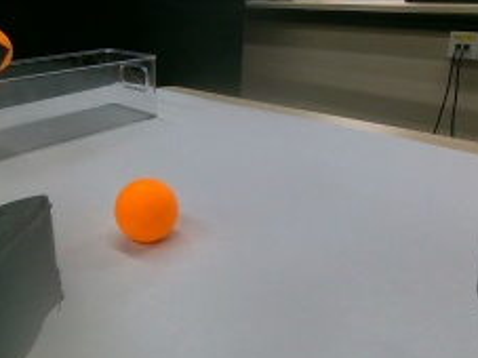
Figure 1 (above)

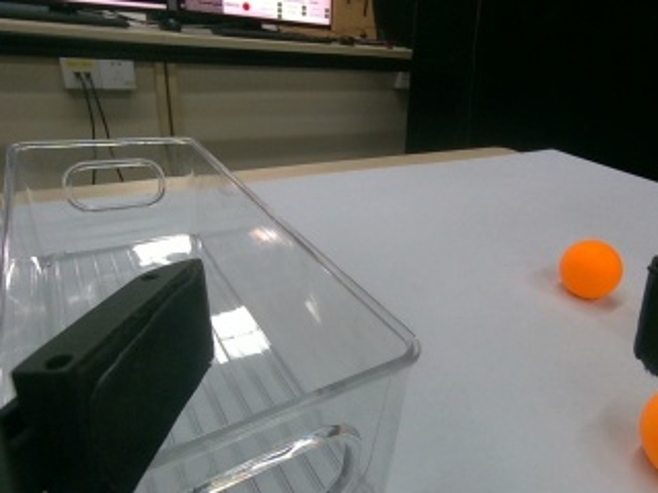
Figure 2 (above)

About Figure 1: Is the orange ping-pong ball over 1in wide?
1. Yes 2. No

1. Yes

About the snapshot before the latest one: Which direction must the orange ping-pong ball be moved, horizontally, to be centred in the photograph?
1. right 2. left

1. right

